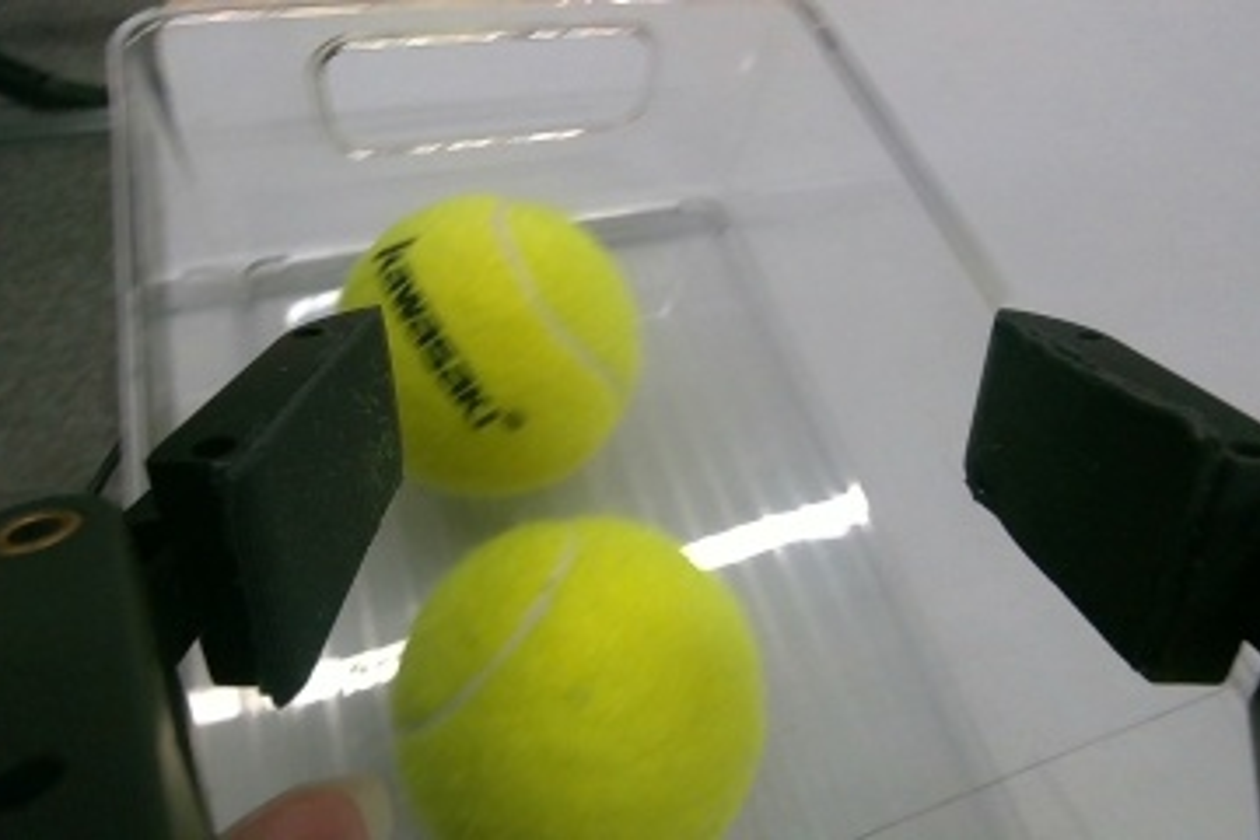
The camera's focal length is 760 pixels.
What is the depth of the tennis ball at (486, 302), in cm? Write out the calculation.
Physical span: about 6.5 cm
Opposite edges: (444, 201), (559, 479)
Span in pixels = sqrt((559 - 444)^2 + (479 - 201)^2) = 301 px
Depth = focal length * physical span / span in pixels = 760 * 6.5 / 301 = 16.4 cm
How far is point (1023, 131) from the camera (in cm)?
30.7
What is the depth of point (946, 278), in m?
0.257
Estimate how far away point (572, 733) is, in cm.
11.9
